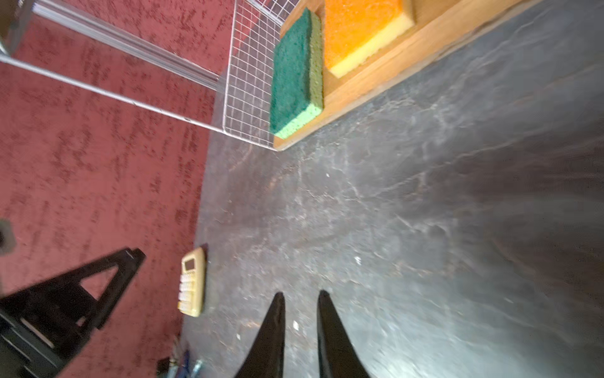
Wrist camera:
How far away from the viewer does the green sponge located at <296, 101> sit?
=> approx. 21.6 centimeters
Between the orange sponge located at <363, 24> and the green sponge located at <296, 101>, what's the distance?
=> approx. 8.3 centimeters
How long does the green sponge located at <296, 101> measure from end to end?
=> approx. 12.1 centimeters
